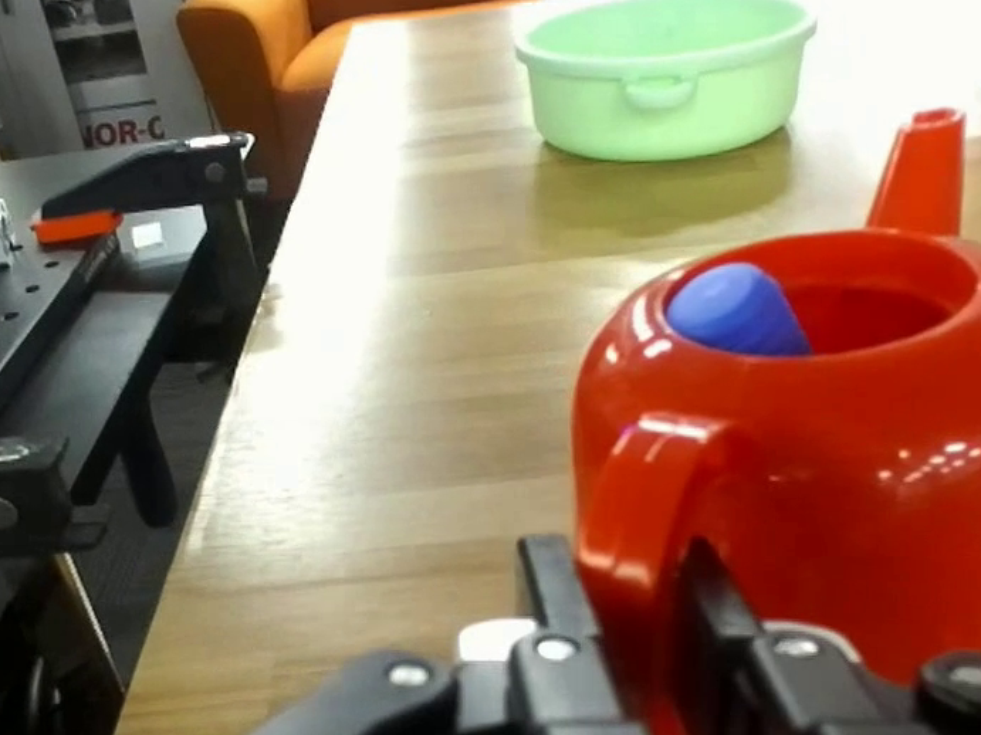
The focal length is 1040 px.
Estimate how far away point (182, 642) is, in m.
0.270
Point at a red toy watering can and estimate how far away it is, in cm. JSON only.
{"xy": [879, 467], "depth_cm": 16.5}
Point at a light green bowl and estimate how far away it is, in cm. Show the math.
Pixel: (665, 70)
Edge pixels: (530, 83), (800, 68)
Span in the image = √((800 − 530)² + (83 − 68)²) = 270 px
Physical span ≈ 13.4 cm
Distance = focal length × physical span ÷ span in the image = 1040 × 13.4 ÷ 270 = 51.6 cm
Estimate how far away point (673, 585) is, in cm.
15.3
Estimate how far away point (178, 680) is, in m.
0.258
